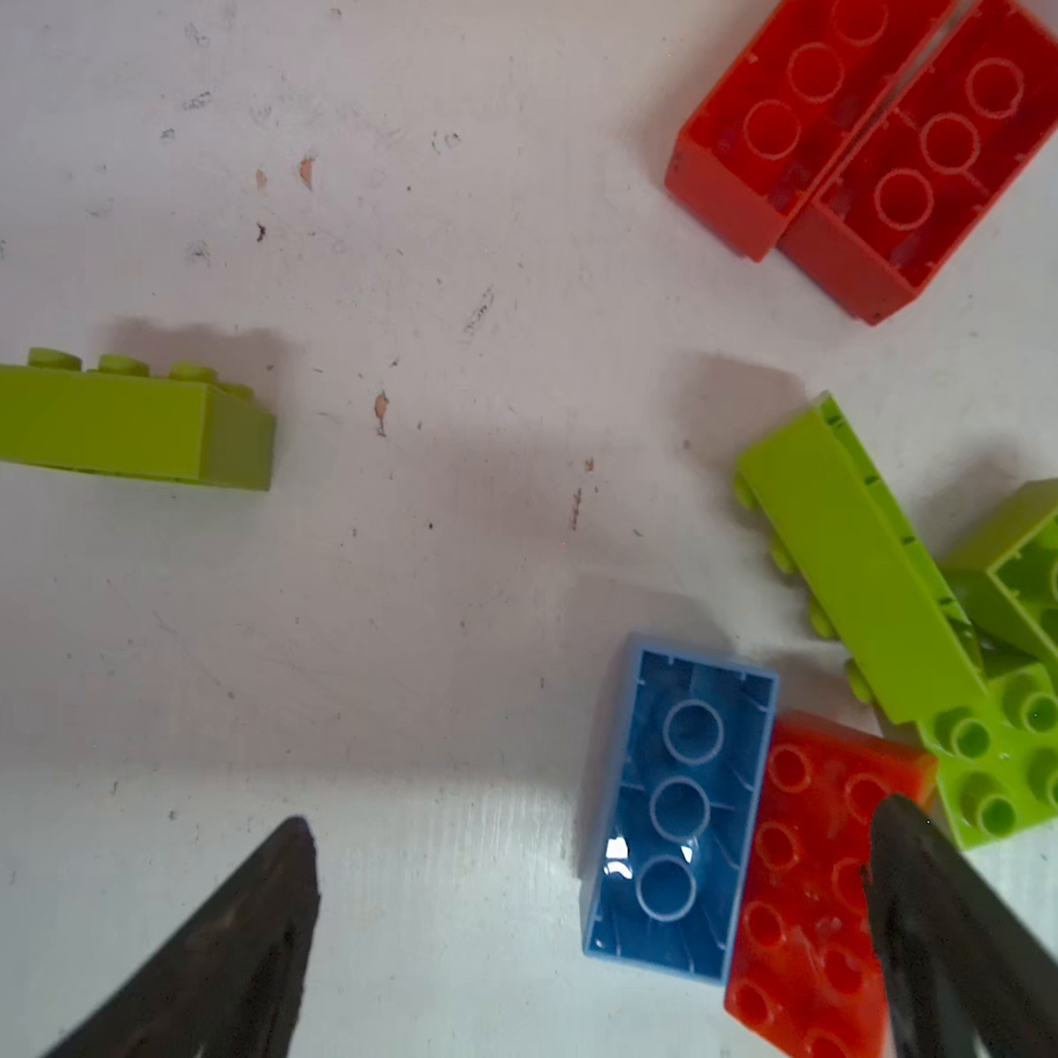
Does the blue lego at <681, 799> come in narrower than 6.6 cm? Answer: yes
What horizontal direction, left or right, takes the blue lego at <681, 799> to the green brick at <110, 420> in this picture? Answer: left
Determine whether the green brick at <110, 420> is down or up from the red lego at <927, 170> in the image. Answer: down
To end up at the green brick at <110, 420>, should the red lego at <927, 170> be nudged left or right? Answer: left
